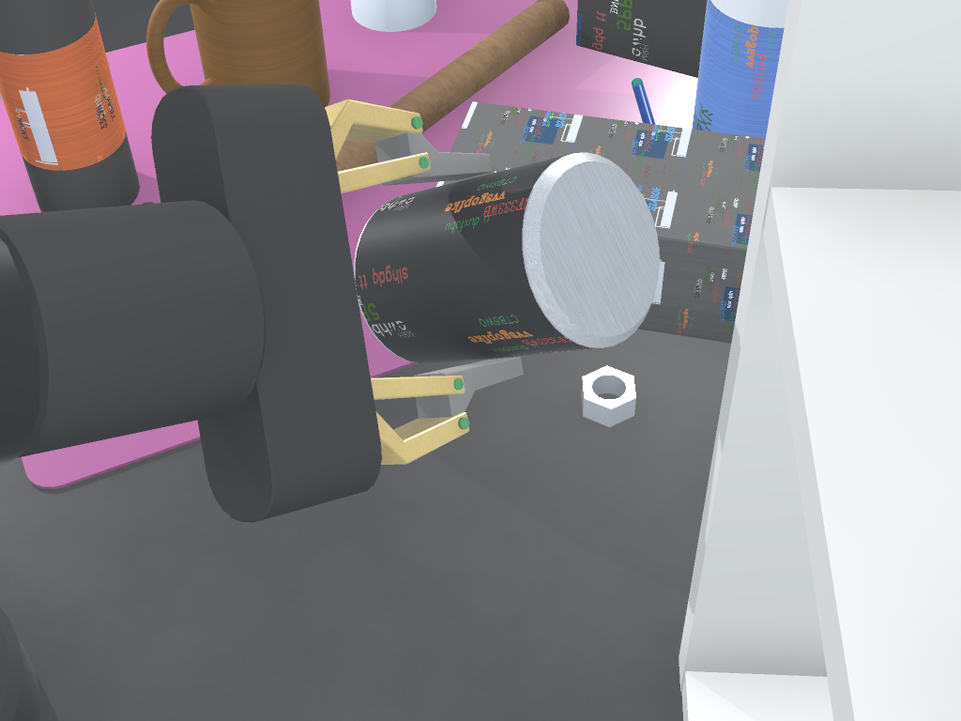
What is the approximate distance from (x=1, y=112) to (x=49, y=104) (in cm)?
16.3

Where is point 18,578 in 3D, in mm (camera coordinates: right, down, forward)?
(-209, 99, 588)

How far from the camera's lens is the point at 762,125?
74.2cm

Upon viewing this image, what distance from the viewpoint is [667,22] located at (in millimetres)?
834

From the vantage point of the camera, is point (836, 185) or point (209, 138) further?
point (209, 138)

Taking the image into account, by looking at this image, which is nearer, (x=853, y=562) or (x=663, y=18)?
(x=853, y=562)

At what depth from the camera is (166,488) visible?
62.3cm

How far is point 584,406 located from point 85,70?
32.2cm

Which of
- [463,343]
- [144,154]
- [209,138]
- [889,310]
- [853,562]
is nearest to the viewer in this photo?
[853,562]

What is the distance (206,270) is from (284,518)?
235 mm

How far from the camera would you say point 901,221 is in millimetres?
341

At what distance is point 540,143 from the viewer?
0.697 m

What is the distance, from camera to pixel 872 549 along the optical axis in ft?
0.881

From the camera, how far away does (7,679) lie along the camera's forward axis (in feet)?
1.682

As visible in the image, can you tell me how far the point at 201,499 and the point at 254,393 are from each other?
0.210m

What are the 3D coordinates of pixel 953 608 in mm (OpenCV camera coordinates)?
(94, 49, 258)

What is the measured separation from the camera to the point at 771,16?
693mm

